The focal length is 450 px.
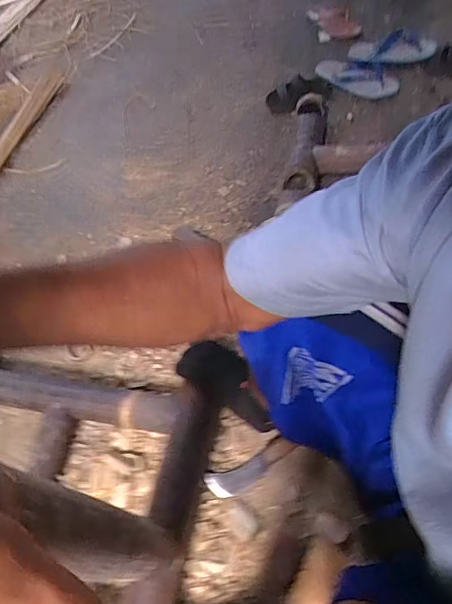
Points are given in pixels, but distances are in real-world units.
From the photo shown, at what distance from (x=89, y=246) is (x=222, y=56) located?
0.79m

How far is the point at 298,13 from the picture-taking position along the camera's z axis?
1.56 m

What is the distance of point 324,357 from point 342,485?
1.417 ft

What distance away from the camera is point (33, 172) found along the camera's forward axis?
131.5 cm

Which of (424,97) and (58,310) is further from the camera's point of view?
(424,97)

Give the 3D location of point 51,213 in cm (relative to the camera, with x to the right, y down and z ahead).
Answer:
(-47.1, -23.8, 119.9)

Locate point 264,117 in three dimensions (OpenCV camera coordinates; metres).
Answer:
(0.112, -0.536, 1.295)

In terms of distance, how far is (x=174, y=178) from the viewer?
1.21m

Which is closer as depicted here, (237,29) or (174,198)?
(174,198)

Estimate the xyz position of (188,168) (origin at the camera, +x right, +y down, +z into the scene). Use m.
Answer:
(-0.101, -0.366, 1.221)

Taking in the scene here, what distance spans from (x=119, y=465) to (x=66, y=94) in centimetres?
120.8

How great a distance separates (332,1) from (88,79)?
0.88 m

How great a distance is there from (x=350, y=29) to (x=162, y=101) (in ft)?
2.06

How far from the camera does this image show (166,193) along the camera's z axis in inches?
47.07

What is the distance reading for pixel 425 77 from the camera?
4.022 ft

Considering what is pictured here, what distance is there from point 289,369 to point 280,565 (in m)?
0.44

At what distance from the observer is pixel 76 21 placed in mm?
1617

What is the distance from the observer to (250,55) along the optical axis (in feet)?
4.67

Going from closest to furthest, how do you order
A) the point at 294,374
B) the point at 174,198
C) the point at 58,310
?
1. the point at 58,310
2. the point at 294,374
3. the point at 174,198

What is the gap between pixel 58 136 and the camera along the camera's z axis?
4.697ft

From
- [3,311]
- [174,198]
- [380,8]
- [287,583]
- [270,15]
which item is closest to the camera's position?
[3,311]

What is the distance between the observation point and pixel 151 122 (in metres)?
1.40
